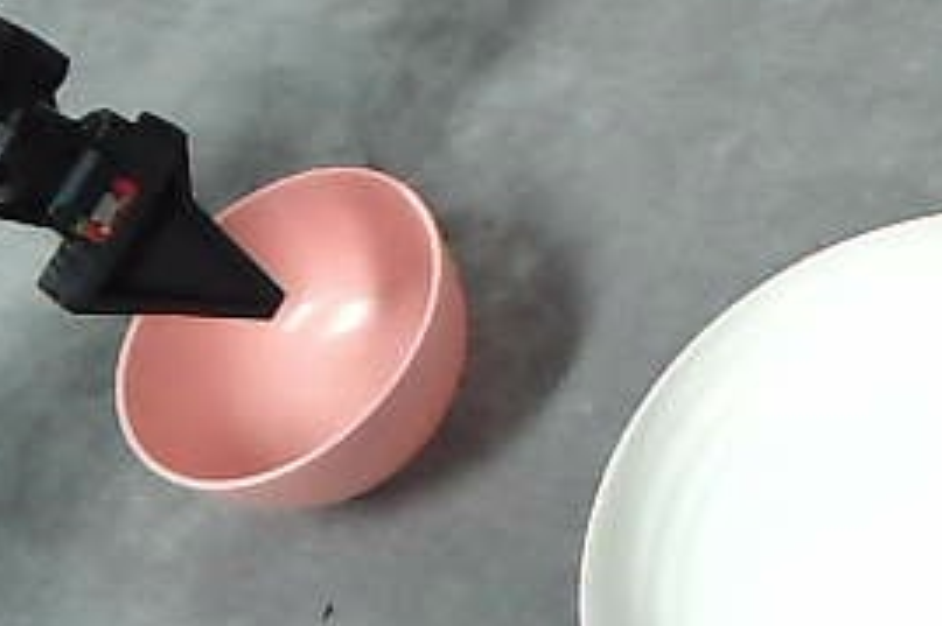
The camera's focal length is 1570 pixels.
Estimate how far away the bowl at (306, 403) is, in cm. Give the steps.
Real size: about 11.3 cm
Edges: (191, 488), (425, 205)
Size in the image = sqrt((425 - 191)^2 + (488 - 205)^2) = 367 px
Depth = focal length * real size / size in the image = 1570 * 11.3 / 367 = 48.3 cm
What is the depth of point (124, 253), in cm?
47.8
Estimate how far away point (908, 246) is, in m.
0.453
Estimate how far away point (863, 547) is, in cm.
42.4
